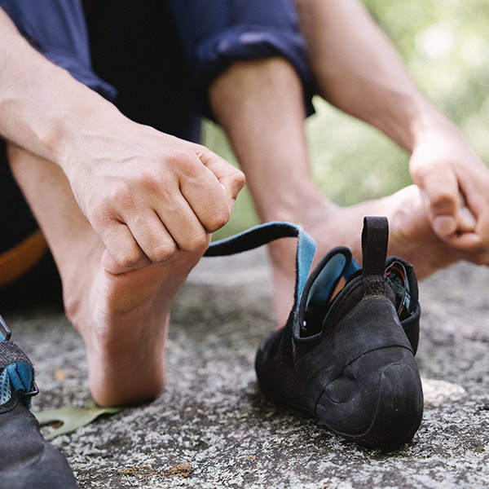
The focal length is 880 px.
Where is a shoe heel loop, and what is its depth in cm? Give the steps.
Location: (374, 254)
Opposite edges: (373, 295), (376, 216)
Size in pixels = sqrt((376 - 373)**2 + (295 - 216)**2) = 79 px
Real size ~ 5.2 cm
Distance from the camera = focal length * real size / size in pixels = 880 * 5.2 / 79 = 57.9 cm
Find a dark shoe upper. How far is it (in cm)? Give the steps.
Location: (351, 346)
Opposite edges: (346, 438), (366, 219)
Size in pixels = sqrt((366 - 346)**2 + (438 - 219)**2) = 220 px
Real size ~ 14.6 cm
Distance from the camera = focal length * real size / size in pixels = 880 * 14.6 / 220 = 58.4 cm
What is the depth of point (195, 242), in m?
0.586
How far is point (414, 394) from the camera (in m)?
0.547
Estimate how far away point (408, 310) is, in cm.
60.8
